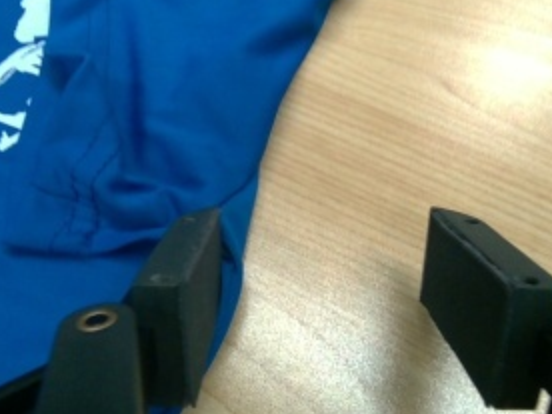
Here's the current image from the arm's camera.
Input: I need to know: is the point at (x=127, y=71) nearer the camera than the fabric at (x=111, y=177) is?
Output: No
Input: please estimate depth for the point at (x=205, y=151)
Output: The point at (x=205, y=151) sits 12.3 cm from the camera.
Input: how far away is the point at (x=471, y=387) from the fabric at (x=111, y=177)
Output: The actual distance between the fabric at (x=111, y=177) and the point at (x=471, y=387) is close to 10.4 cm.
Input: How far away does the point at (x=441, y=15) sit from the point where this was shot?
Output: Along the camera's viewing axis, the point at (x=441, y=15) is 17.1 cm out.
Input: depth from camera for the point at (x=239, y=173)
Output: The point at (x=239, y=173) lies at roughly 12.2 cm from the camera.
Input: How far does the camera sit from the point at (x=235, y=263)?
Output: The distance between the lens and the point at (x=235, y=263) is 10.6 cm.
